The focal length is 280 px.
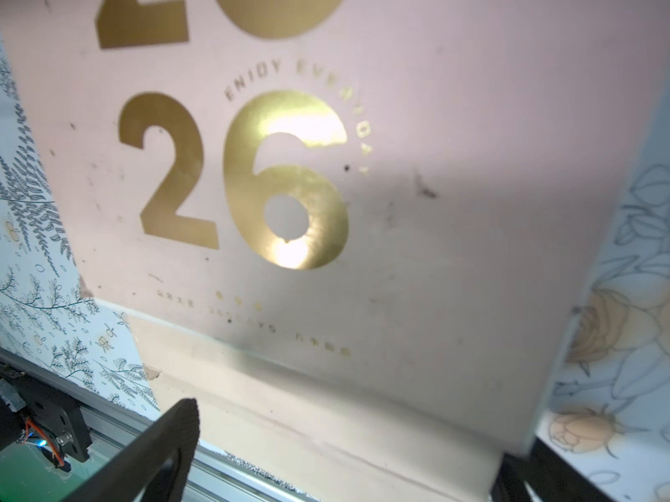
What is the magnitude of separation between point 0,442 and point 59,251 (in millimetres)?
223

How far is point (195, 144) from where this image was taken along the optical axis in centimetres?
7.3

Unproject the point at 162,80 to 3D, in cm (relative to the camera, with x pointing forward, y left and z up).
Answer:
(7.0, 4.3, 4.0)

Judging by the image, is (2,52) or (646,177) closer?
(646,177)

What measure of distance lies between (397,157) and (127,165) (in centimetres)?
8.0

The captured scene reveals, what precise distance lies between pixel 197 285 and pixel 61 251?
0.532 feet

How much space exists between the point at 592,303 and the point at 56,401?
1.249 ft

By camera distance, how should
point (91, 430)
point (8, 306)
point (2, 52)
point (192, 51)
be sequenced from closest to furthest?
point (192, 51)
point (2, 52)
point (8, 306)
point (91, 430)

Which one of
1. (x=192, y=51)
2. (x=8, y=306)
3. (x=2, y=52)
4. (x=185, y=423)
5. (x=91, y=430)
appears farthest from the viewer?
(x=91, y=430)

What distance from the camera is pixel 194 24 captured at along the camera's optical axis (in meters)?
0.067

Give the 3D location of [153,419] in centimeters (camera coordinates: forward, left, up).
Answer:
(20.7, 13.6, -11.8)

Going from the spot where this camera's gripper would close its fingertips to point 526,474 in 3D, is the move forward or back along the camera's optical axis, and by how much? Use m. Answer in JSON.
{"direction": "back", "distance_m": 0.020}

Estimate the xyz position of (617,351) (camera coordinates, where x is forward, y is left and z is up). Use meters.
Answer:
(0.088, -0.087, -0.029)

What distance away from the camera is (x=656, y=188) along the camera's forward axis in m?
0.073

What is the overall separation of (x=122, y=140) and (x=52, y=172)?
0.113 feet

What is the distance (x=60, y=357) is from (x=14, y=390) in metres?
0.100

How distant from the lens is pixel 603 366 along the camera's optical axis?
0.296 feet

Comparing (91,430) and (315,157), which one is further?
(91,430)

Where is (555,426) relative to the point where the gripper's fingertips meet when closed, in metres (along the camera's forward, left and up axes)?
(0.007, -0.080, -0.008)

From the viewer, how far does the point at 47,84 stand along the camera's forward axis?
0.085 m

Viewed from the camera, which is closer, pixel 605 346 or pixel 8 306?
pixel 605 346

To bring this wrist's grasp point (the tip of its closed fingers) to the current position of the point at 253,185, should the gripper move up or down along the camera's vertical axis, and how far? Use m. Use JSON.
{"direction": "up", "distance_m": 0.067}

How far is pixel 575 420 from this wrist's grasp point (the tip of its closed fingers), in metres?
0.084

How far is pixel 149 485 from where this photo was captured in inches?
3.15

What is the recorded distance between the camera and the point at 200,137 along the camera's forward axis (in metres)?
0.072

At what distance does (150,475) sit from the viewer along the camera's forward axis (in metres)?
0.072

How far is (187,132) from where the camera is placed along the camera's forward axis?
0.073 m
